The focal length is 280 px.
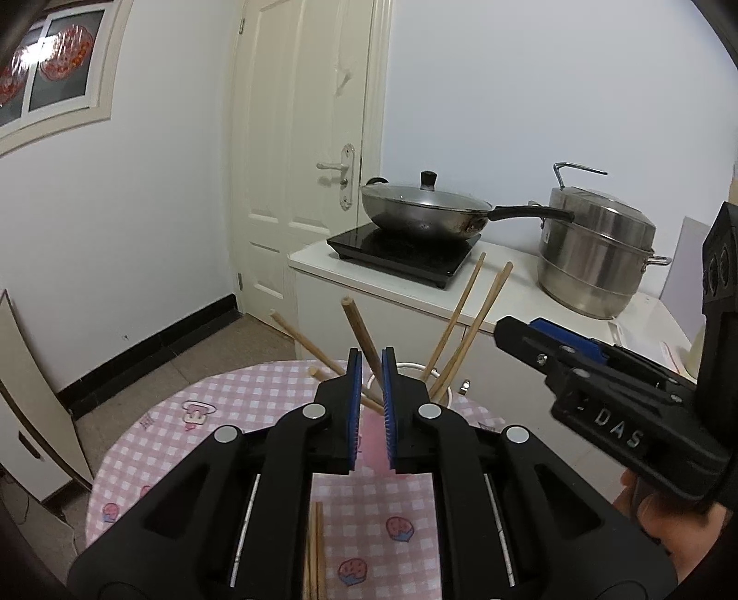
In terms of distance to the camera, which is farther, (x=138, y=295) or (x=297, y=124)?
(x=138, y=295)

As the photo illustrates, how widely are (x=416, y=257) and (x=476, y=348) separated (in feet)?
0.689

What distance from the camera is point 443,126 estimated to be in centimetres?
78.0

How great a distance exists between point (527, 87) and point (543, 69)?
91 mm

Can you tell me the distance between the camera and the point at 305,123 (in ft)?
3.324

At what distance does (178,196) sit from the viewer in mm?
1192

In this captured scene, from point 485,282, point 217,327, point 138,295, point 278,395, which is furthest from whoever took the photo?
point 217,327

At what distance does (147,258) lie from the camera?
3.710ft

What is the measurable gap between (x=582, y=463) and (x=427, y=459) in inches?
25.99

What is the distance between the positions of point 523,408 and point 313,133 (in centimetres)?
113.2

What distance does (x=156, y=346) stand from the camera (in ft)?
4.096

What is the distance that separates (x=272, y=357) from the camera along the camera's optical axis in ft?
4.542

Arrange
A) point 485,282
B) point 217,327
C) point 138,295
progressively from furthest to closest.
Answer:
point 217,327 > point 138,295 > point 485,282

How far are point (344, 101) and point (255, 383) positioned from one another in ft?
3.194

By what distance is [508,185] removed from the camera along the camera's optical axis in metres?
0.756

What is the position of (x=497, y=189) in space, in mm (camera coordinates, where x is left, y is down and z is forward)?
(-385, -288, 776)

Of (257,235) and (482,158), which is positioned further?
(257,235)

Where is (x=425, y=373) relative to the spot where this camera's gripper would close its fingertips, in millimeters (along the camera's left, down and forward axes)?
(-53, 53, 140)

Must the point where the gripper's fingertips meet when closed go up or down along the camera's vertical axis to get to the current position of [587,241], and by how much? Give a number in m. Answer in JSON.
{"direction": "up", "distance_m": 0.118}

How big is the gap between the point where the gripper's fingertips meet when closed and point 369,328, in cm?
43.3

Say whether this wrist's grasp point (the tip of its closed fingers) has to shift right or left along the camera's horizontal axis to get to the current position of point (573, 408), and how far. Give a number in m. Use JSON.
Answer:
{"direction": "right", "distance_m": 0.072}

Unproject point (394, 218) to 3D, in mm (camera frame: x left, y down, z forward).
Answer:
(-47, -138, 583)

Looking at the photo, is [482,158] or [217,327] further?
[217,327]

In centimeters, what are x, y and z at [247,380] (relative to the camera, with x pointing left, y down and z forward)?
(17.9, 13.8, 37.0)

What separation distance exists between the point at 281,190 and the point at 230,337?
0.889 m

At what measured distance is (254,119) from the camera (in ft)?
3.709

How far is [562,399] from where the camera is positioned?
82mm
